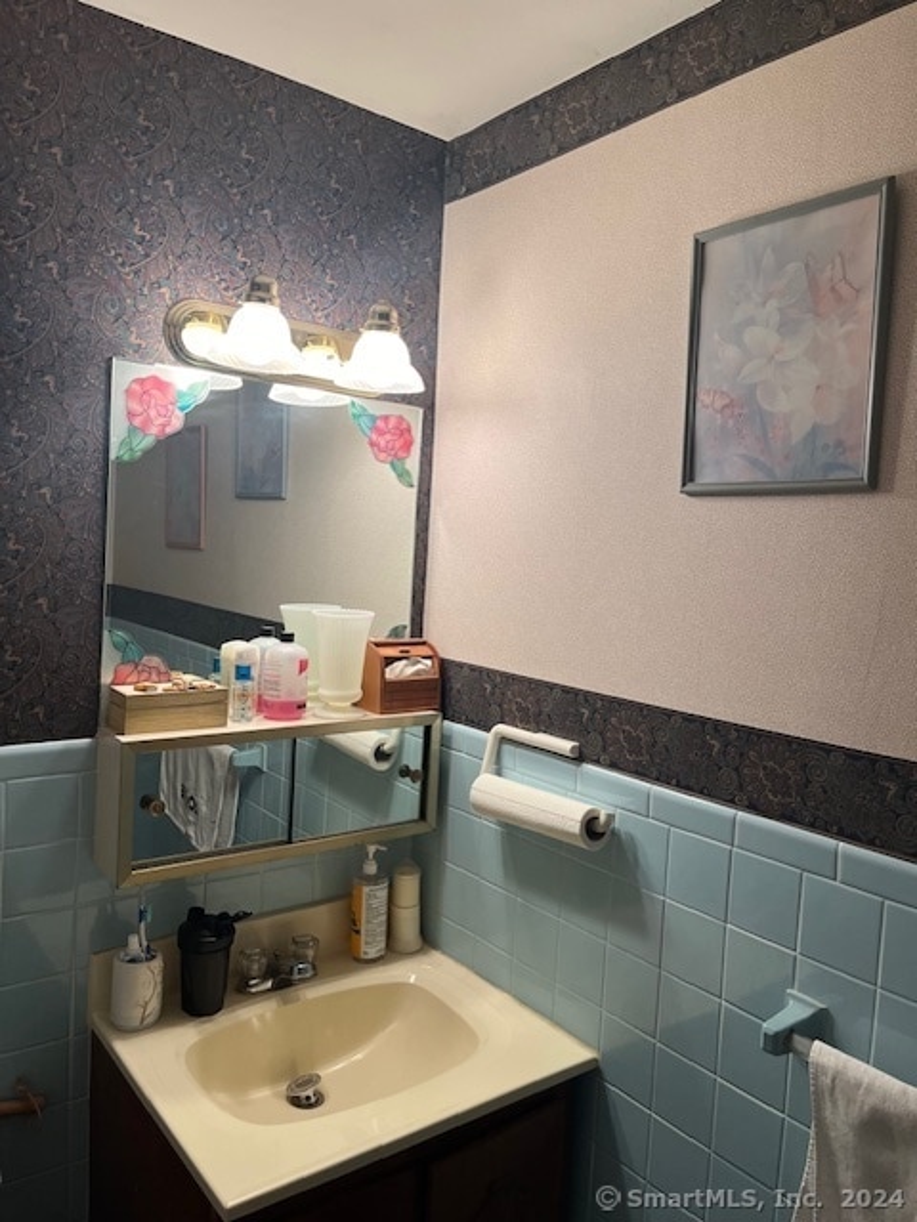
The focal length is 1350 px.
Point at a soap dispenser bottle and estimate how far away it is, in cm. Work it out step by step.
Location: (369, 909)
Edge pixels: (365, 961), (373, 844)
Apparent size = √((373 − 365)² + (961 − 844)²) = 117 px
Actual size ≈ 20.5 cm
Depth = focal length × actual size ÷ apparent size = 1350 × 20.5 ÷ 117 = 236.5 cm
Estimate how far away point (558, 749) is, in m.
2.15
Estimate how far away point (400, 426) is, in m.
2.41
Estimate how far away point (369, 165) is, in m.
2.35
